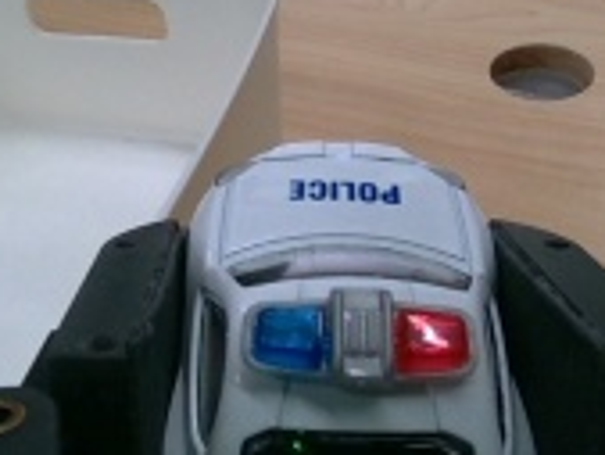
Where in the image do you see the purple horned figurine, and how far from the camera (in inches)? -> No purple horned figurine visible
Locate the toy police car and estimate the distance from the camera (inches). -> column 345, row 403, 3 inches
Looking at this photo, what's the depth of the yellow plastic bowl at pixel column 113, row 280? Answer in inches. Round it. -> No yellow plastic bowl in view
